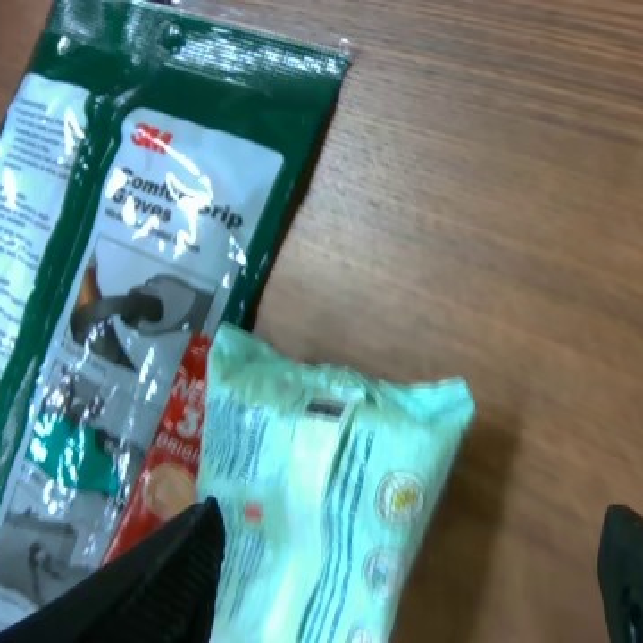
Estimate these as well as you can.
- Going by the picture, should the red packet at x=163, y=493 be shifted right or left to make it more off-centre?
[a] left
[b] right
- a
- To put a marker next to the package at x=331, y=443 on the side farthest from the red packet at x=163, y=493, should it go on the right or left of the package in the photo?
[a] left
[b] right
- b
